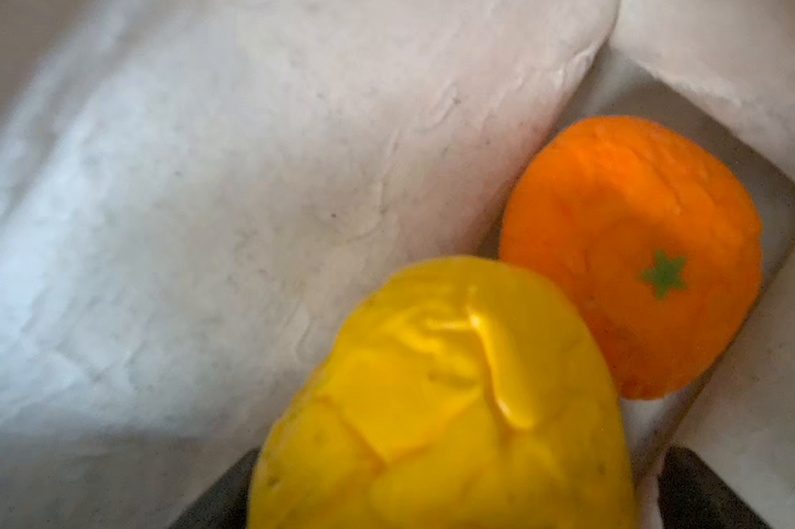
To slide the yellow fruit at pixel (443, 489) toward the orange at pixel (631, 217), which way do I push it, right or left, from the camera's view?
Right.
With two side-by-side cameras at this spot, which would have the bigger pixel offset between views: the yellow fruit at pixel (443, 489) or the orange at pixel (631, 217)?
The yellow fruit.
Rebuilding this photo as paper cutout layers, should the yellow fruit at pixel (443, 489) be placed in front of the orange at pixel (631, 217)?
Yes.
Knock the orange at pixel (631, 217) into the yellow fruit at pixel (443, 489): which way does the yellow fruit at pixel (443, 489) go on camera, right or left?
Left.
